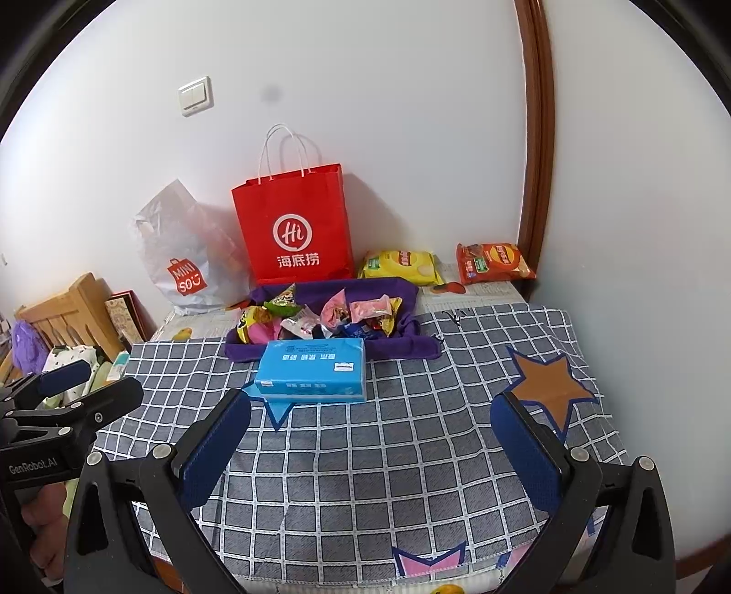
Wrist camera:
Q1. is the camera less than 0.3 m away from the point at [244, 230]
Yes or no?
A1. no

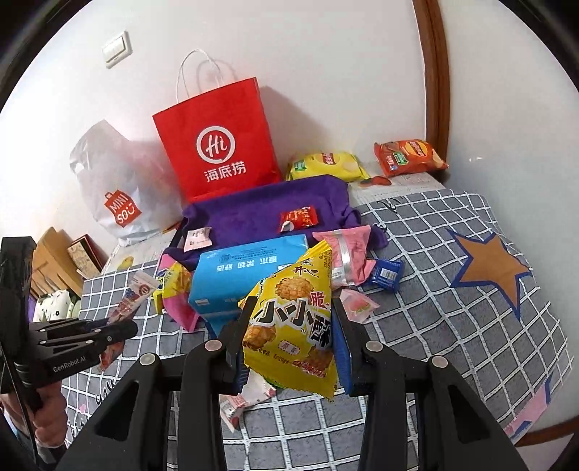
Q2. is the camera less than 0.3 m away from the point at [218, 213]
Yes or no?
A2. no

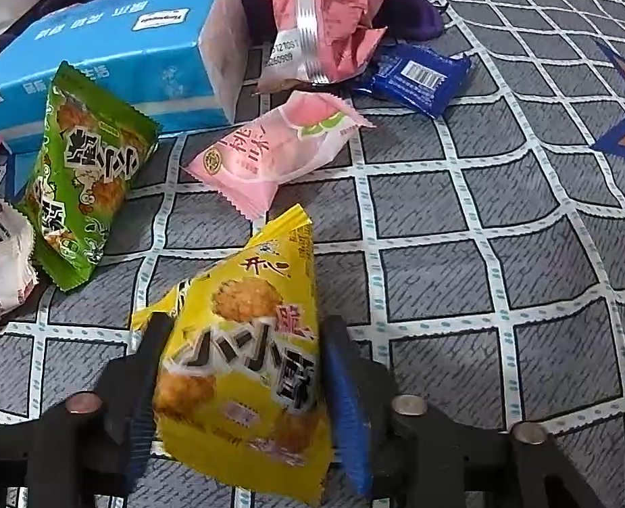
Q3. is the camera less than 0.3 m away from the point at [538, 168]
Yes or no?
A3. yes

